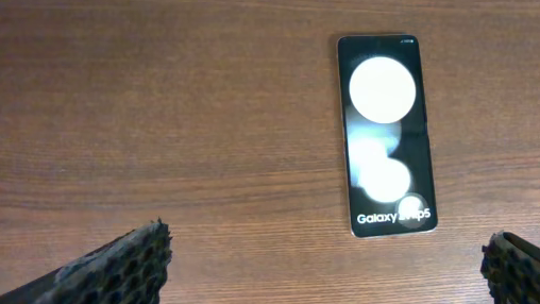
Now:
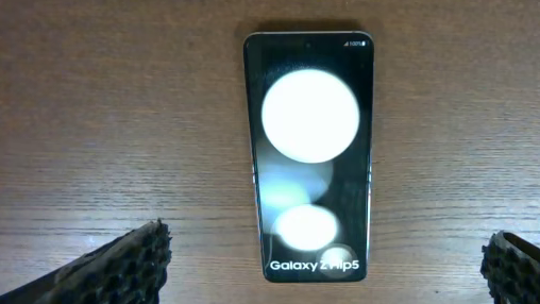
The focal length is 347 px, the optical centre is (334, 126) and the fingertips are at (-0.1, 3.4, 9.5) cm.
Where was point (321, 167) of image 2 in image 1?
[392, 126]
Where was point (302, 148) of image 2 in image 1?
[378, 111]
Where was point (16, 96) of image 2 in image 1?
[169, 86]
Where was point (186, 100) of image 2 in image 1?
[293, 84]
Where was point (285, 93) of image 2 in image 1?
[364, 73]
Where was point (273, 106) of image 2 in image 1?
[357, 82]
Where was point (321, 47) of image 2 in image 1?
[386, 43]
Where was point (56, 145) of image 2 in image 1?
[189, 123]
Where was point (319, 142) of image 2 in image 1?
[389, 106]
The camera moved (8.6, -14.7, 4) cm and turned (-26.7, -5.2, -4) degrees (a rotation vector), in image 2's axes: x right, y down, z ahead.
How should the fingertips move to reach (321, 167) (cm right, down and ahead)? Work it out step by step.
Same point in image 1: (392, 126)
Lens distortion: small
With the camera's turn undone = (392, 126) rotated by (26.7, 5.2, 4) degrees = (441, -44)
Parallax in y = -44 − 167 = -211 px
Pixels from centre = -44 − 126 = -170 px
Depth = (focal length × move down − pixels from centre × move ahead) ÷ parallax = (347 × (-14.7) − (-170) × 4) ÷ (-211) = (-5100.9 − (-680)) ÷ (-211) = -4420.9 ÷ (-211) = 21.0 cm
Right of the camera = (x − centre x) × depth ÷ focal length = (321 − 334) × 21.0 ÷ 347 = -0.8 cm
Down from the camera = (y − centre y) × depth ÷ focal length = (167 − 126) × 21.0 ÷ 347 = 2.5 cm
Offset = (right, down, depth) − fingertips = (-0.8, 2.5, 21.0) − (-0.1, 3.4, 9.5) = (-0.7, -0.9, 11.5) cm
Is that point where the fingertips would close? no
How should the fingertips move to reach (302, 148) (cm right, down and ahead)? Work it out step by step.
Same point in image 1: (378, 111)
Lens distortion: small
With the camera's turn undone = (378, 111) rotated by (26.7, 5.2, 4) degrees = (427, -64)
Parallax in y = -64 − 148 = -212 px
Pixels from centre = -64 − 126 = -190 px
Depth = (focal length × move down − pixels from centre × move ahead) ÷ parallax = (347 × (-14.7) − (-190) × 4) ÷ (-212) = (-5100.9 − (-760)) ÷ (-212) = -4340.9 ÷ (-212) = 20.5 cm
Right of the camera = (x − centre x) × depth ÷ focal length = (302 − 334) × 20.5 ÷ 347 = -1.9 cm
Down from the camera = (y − centre y) × depth ÷ focal length = (148 − 126) × 20.5 ÷ 347 = 1.3 cm
Offset = (right, down, depth) − fingertips = (-1.9, 1.3, 20.5) − (-0.1, 3.4, 9.5) = (-1.8, -2.1, 11.0) cm
Is that point where the fingertips would close? no
